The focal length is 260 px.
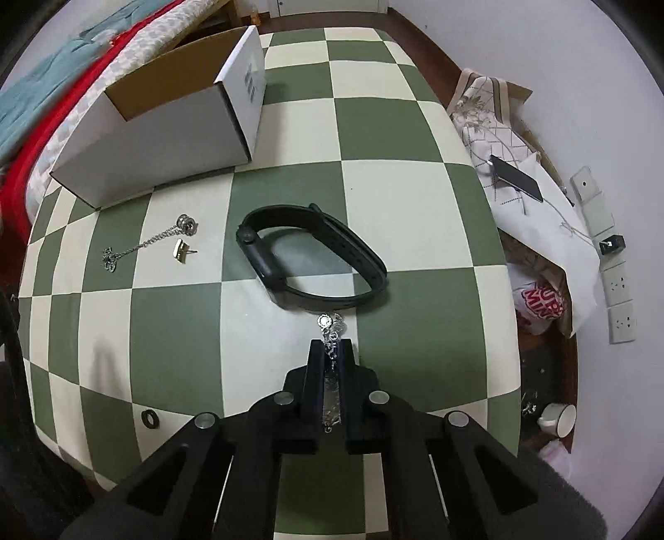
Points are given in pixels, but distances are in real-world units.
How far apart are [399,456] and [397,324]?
3.41 inches

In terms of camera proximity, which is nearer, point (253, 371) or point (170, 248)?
point (253, 371)

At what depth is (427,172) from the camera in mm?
158

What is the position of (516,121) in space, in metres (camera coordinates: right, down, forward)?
(0.548, -0.473, 0.490)

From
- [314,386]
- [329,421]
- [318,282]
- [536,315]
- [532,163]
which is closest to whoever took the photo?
[314,386]

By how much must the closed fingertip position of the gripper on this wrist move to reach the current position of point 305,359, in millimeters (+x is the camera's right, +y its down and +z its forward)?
(-14, 3, 0)

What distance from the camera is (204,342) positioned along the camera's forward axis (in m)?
0.132

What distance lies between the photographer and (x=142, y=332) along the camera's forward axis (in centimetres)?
13.3

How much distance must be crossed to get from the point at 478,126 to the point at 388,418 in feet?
2.249

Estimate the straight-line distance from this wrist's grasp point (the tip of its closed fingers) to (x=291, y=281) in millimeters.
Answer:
45

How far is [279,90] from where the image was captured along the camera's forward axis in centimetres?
18.7

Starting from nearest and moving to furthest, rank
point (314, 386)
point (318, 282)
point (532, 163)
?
point (314, 386) → point (318, 282) → point (532, 163)

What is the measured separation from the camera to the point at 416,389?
12.3 cm

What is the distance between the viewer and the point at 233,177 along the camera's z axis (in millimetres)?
160

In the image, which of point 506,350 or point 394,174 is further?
point 394,174

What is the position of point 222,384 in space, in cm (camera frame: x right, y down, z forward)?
(-6.0, 5.7, 12.6)

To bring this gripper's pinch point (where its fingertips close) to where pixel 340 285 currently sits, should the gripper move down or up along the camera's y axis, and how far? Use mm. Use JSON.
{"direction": "up", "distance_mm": 35}

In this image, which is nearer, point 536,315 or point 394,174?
point 394,174

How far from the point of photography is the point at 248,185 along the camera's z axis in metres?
0.158

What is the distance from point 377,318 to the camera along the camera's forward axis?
13.4 cm

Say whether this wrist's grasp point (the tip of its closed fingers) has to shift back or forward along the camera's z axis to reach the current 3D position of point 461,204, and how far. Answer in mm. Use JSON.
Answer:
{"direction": "forward", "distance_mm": 22}

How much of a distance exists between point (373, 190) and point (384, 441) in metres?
0.139

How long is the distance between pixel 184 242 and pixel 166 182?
6.5 centimetres

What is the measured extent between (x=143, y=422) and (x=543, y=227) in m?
0.624

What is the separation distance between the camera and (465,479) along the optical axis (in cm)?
4.0

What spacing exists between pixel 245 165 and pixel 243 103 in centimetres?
4.7

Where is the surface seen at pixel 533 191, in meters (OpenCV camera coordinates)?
(0.471, -0.212, 0.429)
